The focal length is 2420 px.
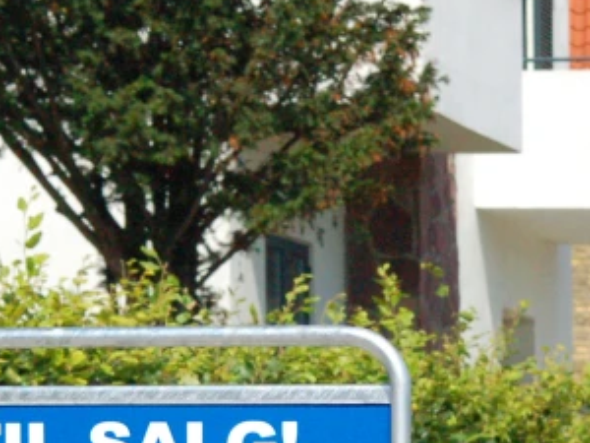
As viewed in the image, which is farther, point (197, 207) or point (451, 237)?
point (451, 237)

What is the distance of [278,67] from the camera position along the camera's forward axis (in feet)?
46.5

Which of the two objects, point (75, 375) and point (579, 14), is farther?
point (579, 14)

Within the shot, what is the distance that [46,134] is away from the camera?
14.7 meters

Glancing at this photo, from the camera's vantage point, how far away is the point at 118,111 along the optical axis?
46.1ft

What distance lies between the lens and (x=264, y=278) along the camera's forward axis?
18985mm

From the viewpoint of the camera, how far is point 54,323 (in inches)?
359

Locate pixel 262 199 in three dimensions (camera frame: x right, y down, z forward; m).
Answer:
(-0.19, -0.13, 14.49)

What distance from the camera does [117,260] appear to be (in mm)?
15342

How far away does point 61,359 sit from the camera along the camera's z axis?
8.93 m

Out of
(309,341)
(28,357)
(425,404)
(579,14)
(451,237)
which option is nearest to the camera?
(309,341)

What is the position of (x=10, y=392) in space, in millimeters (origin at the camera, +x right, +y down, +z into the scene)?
(-604, 365, 5167)

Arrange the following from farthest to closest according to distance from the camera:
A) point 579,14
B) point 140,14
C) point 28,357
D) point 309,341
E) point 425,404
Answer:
1. point 579,14
2. point 140,14
3. point 425,404
4. point 28,357
5. point 309,341

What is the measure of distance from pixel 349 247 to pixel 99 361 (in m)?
12.1

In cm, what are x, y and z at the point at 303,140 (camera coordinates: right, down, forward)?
(5, -48, 1446)

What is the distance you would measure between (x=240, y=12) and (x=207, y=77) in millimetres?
427

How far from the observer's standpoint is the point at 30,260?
942cm

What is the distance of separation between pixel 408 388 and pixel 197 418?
0.45m

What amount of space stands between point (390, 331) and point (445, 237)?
980cm

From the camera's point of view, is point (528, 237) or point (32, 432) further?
point (528, 237)

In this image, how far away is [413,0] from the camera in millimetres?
17690

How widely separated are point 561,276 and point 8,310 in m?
18.7

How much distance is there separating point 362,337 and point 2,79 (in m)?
9.55
